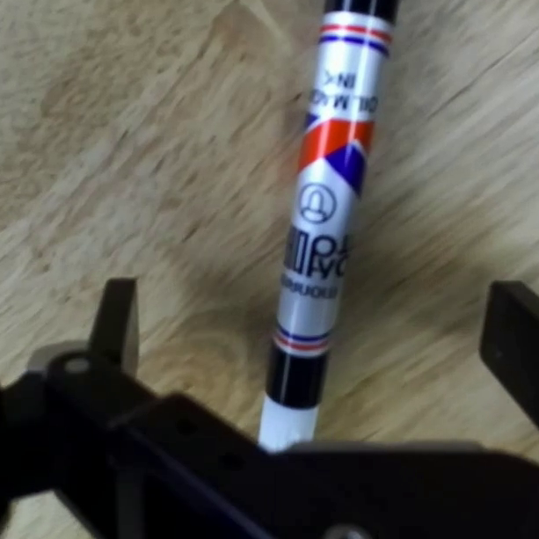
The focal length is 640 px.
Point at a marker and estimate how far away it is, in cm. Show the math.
Location: (332, 182)
Edges: (299, 170), (361, 182)
Span in pixels = √((361 - 299)² + (182 - 170)²) = 63 px
Actual span ≈ 1.4 cm
Depth = focal length · actual span / span in pixels = 640 · 1.4 / 63 = 14.2 cm
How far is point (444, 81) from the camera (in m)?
0.15
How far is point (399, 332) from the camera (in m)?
0.17
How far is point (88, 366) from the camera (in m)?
0.12
